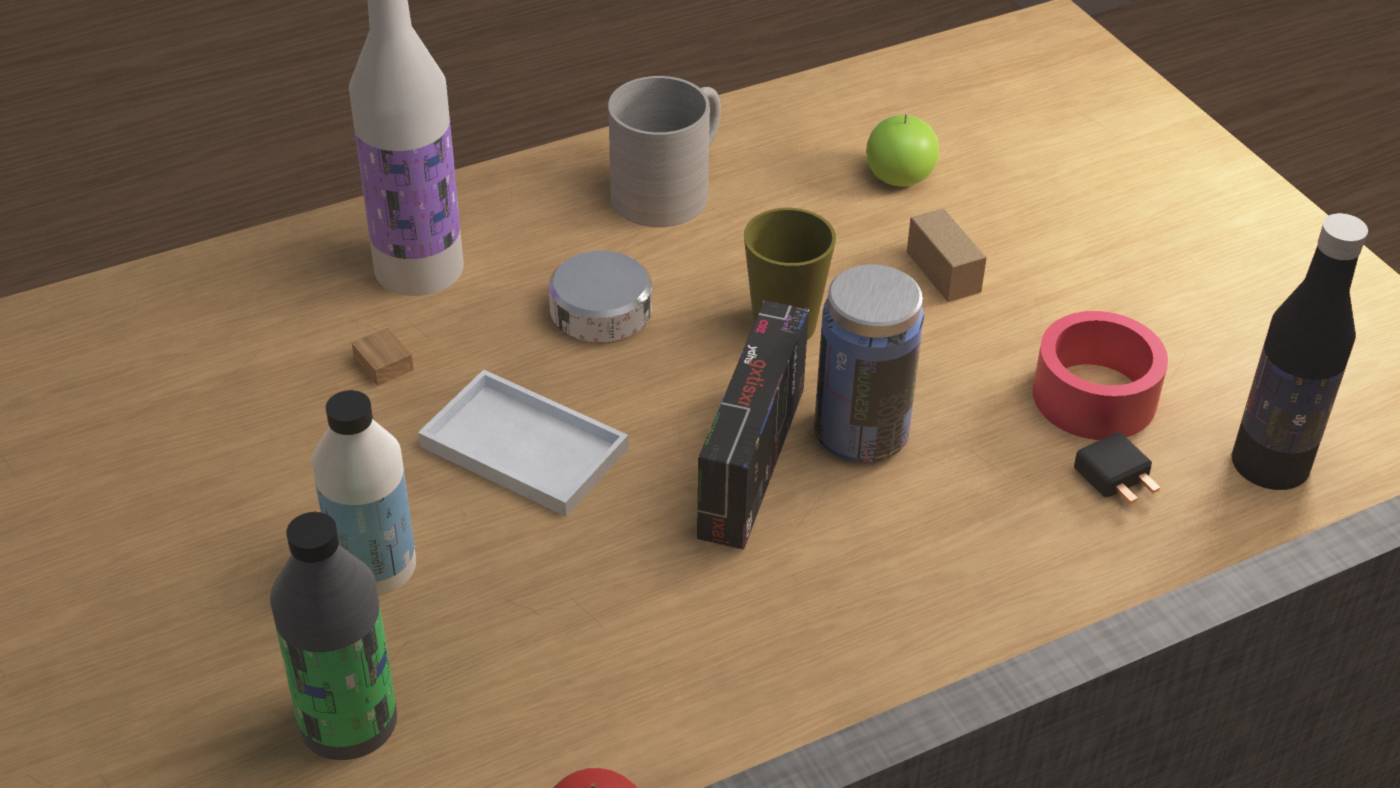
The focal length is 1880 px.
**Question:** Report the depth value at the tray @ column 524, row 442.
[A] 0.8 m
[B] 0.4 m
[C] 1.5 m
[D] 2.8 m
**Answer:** [C] 1.5 m

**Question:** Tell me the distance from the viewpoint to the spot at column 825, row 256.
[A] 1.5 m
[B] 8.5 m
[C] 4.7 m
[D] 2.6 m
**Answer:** [A] 1.5 m

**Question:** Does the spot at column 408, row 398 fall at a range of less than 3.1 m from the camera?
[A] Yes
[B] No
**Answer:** [A] Yes

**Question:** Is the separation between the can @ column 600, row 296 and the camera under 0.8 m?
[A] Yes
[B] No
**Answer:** [B] No

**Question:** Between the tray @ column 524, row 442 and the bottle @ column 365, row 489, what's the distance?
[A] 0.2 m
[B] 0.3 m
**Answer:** [A] 0.2 m

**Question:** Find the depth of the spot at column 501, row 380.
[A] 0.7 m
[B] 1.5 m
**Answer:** [B] 1.5 m

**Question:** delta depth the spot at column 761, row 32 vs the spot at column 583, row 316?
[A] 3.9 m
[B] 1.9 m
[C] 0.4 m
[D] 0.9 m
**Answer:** [B] 1.9 m

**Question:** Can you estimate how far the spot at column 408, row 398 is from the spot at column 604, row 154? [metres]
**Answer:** 0.4 m

